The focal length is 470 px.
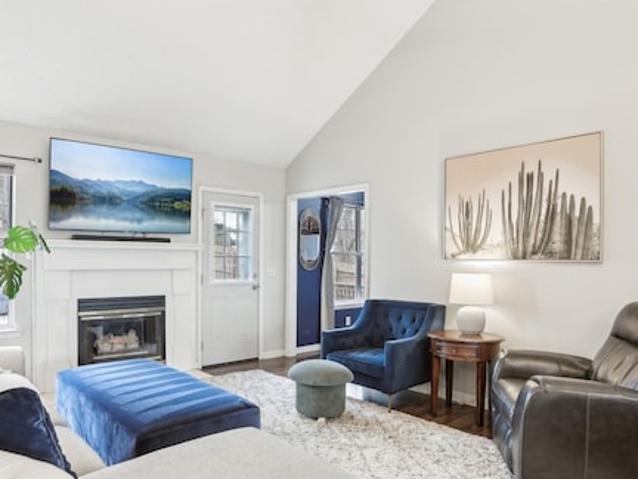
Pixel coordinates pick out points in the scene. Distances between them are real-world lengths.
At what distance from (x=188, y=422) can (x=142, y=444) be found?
0.24 metres

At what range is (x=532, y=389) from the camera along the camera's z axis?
2.47 meters

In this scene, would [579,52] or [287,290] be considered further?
[287,290]

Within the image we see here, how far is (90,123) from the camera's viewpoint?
4.25 metres

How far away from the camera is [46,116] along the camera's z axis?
13.0 feet

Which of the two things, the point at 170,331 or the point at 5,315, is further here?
the point at 170,331

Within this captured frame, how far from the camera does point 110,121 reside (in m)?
4.33

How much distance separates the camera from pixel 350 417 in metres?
3.53

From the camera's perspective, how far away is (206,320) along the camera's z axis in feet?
16.9

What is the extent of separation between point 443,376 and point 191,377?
2.40m

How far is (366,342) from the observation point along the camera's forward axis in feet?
14.4

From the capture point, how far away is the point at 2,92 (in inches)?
142

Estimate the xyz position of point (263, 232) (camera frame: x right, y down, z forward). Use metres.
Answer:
(-0.67, -0.07, 5.63)

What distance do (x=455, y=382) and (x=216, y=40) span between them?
139 inches

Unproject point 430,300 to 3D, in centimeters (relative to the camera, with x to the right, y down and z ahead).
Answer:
(99, 56, 435)

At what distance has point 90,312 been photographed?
4286mm

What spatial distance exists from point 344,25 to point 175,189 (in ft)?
7.34

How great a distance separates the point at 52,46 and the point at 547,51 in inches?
144

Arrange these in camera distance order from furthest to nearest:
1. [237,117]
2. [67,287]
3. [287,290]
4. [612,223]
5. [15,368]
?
1. [287,290]
2. [237,117]
3. [67,287]
4. [612,223]
5. [15,368]

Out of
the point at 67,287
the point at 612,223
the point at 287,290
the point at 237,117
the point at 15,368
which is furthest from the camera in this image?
the point at 287,290

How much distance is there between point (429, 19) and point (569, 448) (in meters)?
3.60

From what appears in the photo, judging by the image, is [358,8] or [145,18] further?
[358,8]

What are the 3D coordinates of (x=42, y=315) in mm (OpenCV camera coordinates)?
(-2432, 669, 3939)
